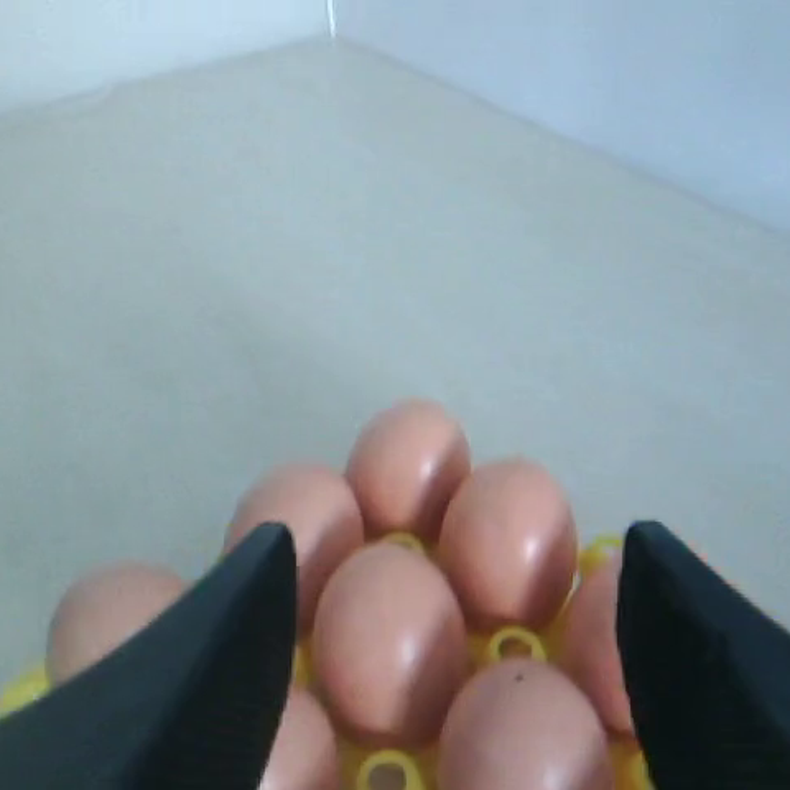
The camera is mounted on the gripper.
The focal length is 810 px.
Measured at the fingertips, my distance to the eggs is four inches.
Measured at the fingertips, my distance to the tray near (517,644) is five inches.
